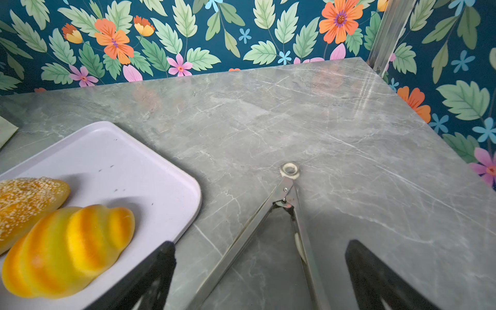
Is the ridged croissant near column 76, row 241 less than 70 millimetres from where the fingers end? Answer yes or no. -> No.
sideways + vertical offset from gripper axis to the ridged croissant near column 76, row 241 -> 148 millimetres left, 39 millimetres down.
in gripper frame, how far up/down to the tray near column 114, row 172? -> 44 millimetres down.
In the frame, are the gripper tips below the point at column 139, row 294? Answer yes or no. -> No.
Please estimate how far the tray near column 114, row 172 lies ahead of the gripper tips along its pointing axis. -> Around 136 millimetres.
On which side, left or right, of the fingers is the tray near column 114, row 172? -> Left.
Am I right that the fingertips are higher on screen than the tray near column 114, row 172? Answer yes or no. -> No.
